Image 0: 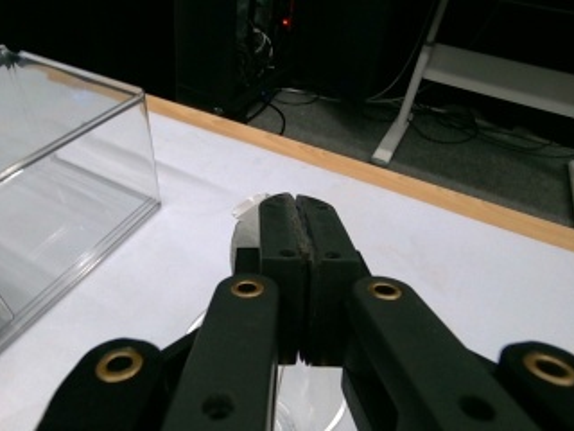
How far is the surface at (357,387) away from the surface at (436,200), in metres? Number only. 0.37
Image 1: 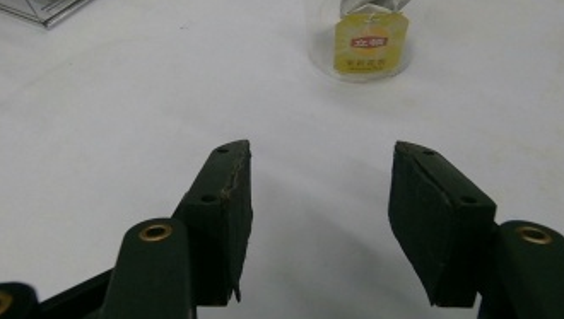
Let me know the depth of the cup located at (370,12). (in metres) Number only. 0.14
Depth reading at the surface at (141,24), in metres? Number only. 0.21
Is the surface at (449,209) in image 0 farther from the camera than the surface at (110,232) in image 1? yes
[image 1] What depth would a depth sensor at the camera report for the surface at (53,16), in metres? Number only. 0.21
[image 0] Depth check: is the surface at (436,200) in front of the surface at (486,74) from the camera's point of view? yes
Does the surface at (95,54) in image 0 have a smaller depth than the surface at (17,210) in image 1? no
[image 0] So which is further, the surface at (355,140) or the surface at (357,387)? surface at (355,140)
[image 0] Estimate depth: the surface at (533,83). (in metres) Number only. 1.51
